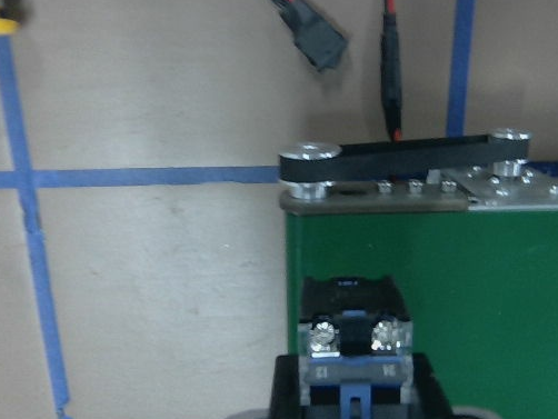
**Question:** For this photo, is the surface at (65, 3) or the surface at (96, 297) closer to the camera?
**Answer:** surface at (65, 3)

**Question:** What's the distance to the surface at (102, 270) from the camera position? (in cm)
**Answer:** 31.0

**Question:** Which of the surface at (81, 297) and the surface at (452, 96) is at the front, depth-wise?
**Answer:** surface at (452, 96)

